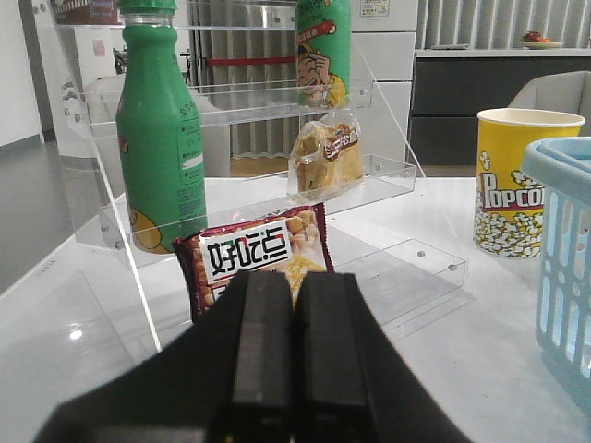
[request] Give a pixel on the maroon-edged cracker bag, and its distance along the optical axis in cm.
[reply] [259, 259], 37.4cm
[request] Can you tell how far the popcorn cup is from the camera?
[reply] 55.0cm
[request] What's the range from the camera to the surface at [285, 299]?
[reply] 10.2cm
[request] Locate the bread with one point.
[reply] [325, 157]
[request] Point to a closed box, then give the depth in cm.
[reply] not in frame
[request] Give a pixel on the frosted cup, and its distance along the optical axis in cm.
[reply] no frosted cup visible
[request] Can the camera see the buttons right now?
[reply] nope
